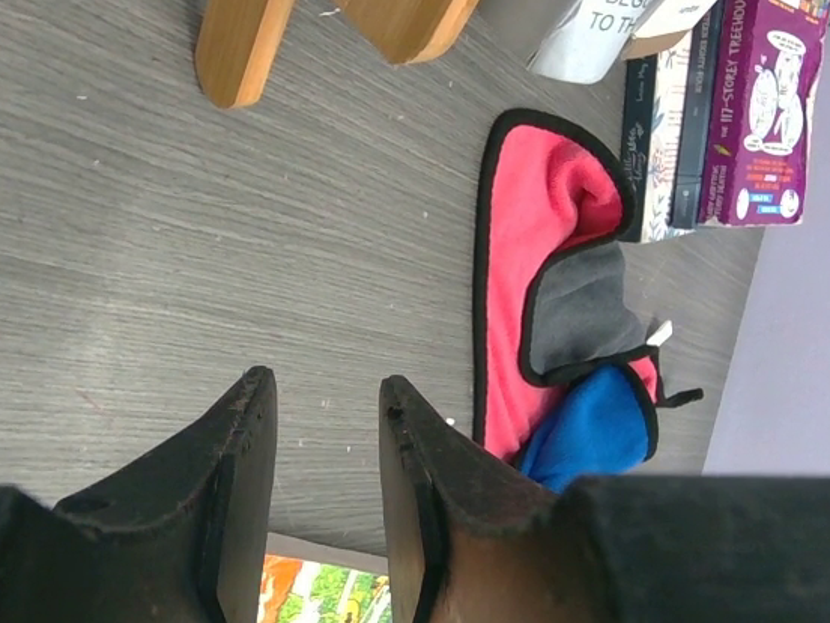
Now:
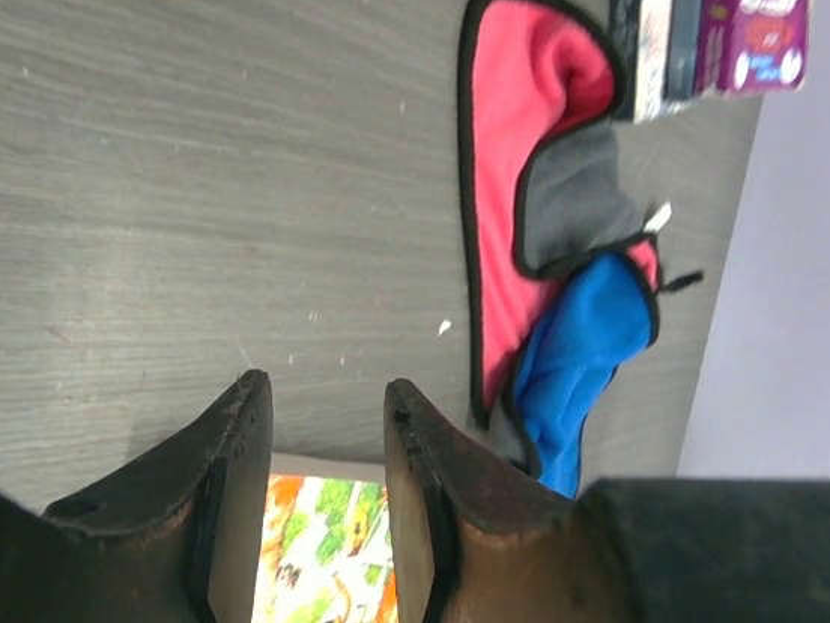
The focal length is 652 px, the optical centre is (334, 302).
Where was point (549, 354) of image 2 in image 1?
[548, 459]
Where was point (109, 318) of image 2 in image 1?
[138, 389]
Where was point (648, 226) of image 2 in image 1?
[650, 341]
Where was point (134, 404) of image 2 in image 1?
hidden
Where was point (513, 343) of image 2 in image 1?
[513, 445]
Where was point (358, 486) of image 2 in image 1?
[354, 575]
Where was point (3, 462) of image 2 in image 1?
hidden
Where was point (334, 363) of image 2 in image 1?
[340, 450]
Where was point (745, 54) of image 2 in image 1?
[746, 189]
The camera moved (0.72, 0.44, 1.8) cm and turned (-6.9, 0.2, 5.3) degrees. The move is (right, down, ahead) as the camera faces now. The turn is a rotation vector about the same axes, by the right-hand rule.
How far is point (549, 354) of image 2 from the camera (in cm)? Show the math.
Same point in image 1: (548, 459)
Lens distortion: small
Without the rotation = (548, 459) rotated by (6.9, -0.2, -5.3) degrees = (551, 358)
Parallax in y = 358 - 354 = 4 px, too small to triangulate
Estimated depth ≈ 42.8 cm
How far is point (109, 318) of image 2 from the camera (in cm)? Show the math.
Same point in image 1: (138, 389)
Lens distortion: small
Without the rotation = (138, 389) rotated by (6.9, -0.2, -5.3) degrees = (143, 328)
Parallax in x = 143 - 109 = 34 px
Pixels from centre = 143 - 334 = -191 px
Depth = (focal length * move right - pixels from centre * move ahead) / parallax = (652 * 0.72 - (-191) * 1.8) / 34 = (469.44 - (-343.8)) / 34 = 813.24 / 34 = 23.9 cm
